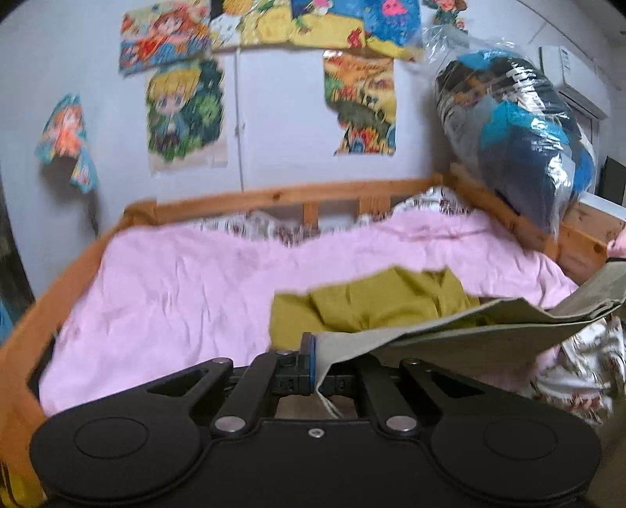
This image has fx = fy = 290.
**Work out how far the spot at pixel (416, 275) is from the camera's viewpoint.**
63.4cm

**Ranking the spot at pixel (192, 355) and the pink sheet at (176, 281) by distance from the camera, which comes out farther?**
the pink sheet at (176, 281)

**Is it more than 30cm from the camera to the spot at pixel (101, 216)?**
yes

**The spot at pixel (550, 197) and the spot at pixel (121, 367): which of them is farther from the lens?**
the spot at pixel (550, 197)

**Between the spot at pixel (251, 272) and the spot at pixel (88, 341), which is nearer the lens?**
the spot at pixel (88, 341)

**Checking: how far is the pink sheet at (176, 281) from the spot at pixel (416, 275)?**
51.0cm

